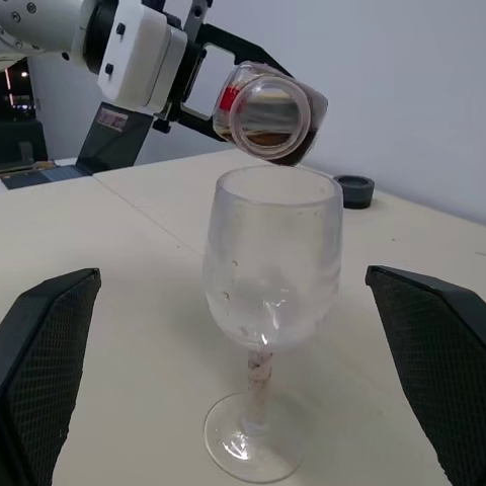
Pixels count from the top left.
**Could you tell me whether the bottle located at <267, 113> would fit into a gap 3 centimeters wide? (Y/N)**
N

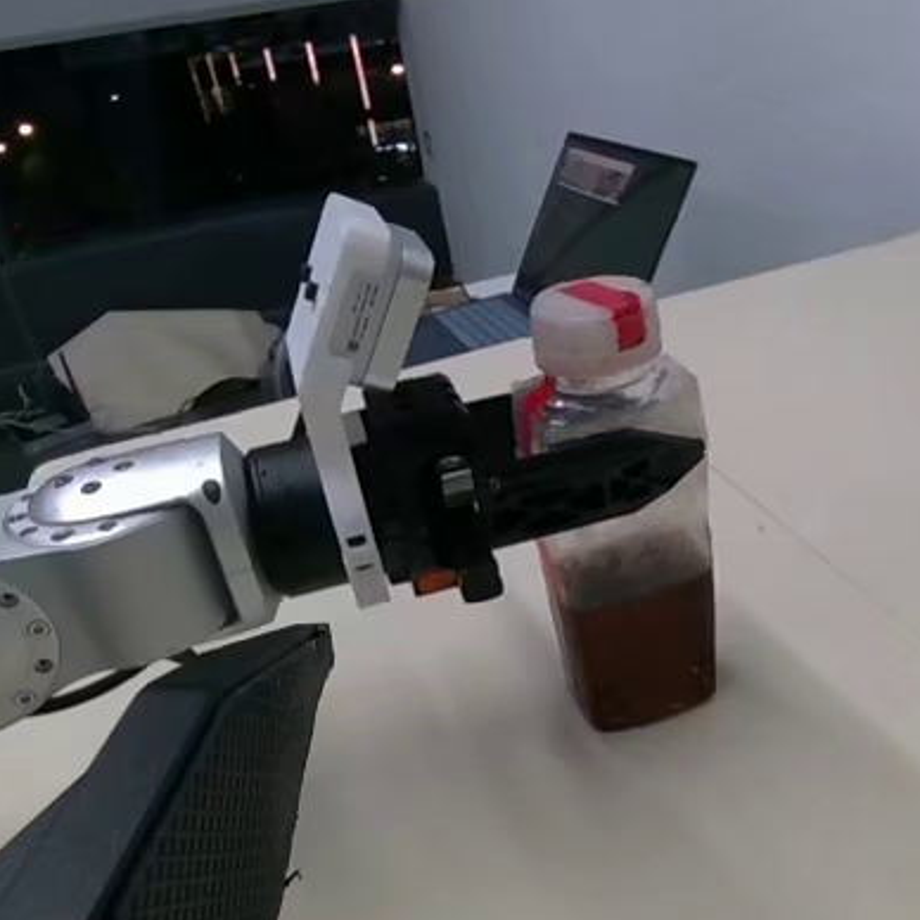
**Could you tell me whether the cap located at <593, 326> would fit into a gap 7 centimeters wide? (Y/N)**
Y

